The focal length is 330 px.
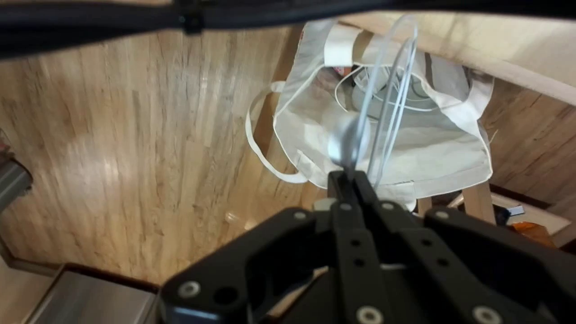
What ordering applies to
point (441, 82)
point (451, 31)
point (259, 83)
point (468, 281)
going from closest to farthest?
point (468, 281), point (451, 31), point (441, 82), point (259, 83)

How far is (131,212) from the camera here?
2.025 meters

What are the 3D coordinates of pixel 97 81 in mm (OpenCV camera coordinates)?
(-817, -348, 1402)

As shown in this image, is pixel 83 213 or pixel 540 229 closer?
pixel 540 229

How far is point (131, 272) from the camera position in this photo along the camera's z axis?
102.65 inches

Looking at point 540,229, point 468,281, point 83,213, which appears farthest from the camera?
point 83,213

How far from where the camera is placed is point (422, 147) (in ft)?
1.699

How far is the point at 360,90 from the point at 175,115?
999 mm

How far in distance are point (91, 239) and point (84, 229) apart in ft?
0.365

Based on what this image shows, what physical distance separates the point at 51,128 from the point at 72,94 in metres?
0.302

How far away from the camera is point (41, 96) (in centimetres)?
151.3

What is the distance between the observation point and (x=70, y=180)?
1.908m

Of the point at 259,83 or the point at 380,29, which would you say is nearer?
the point at 380,29

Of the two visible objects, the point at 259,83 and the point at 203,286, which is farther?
the point at 259,83

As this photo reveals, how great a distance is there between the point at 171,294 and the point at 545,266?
0.103 metres

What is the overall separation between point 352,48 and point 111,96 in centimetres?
138.9

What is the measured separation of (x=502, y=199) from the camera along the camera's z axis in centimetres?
142.4

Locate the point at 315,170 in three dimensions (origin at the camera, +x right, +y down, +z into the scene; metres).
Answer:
(0.041, 0.012, 0.526)

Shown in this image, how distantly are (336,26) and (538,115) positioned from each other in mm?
1206

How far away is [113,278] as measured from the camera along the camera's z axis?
2.726 m

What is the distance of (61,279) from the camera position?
2.634 meters

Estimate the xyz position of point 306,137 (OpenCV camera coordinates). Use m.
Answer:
(0.027, -0.042, 0.531)

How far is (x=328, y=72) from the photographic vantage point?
612mm
